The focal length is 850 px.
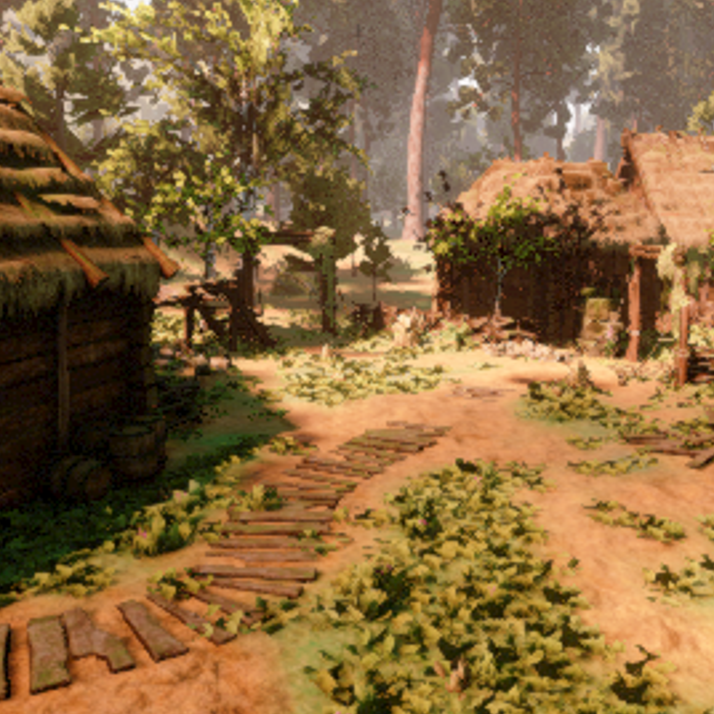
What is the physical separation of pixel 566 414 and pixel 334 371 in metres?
7.11

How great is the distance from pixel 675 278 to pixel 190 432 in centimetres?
1249

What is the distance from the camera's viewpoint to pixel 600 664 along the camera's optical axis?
9.38 meters

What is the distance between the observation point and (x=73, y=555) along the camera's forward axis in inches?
466

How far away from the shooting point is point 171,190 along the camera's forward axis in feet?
83.8

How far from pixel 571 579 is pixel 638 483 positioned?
3659 millimetres

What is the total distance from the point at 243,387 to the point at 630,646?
1256 cm

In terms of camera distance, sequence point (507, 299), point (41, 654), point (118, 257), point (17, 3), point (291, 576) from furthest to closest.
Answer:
1. point (17, 3)
2. point (507, 299)
3. point (118, 257)
4. point (291, 576)
5. point (41, 654)

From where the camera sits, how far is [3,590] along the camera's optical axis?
10986 millimetres

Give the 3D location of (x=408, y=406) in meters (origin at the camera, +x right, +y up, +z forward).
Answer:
(1.25, -0.99, 18.67)

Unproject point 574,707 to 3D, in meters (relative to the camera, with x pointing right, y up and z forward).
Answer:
(2.23, -3.46, 8.66)

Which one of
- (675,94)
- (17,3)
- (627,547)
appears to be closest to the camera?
(627,547)

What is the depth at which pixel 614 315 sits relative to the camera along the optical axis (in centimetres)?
2555

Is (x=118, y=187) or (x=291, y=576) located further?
(x=118, y=187)

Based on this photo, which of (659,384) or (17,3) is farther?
(17,3)

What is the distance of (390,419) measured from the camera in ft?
59.6

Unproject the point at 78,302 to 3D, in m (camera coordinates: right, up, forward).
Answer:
(-4.30, 0.97, 14.64)

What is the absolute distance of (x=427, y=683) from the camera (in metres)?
9.07

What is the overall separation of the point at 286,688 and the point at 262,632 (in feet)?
3.03

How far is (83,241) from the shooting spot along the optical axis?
14.7 meters

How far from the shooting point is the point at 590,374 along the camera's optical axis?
23039mm

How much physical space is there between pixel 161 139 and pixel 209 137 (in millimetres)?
11654

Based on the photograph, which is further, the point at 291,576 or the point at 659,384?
the point at 659,384
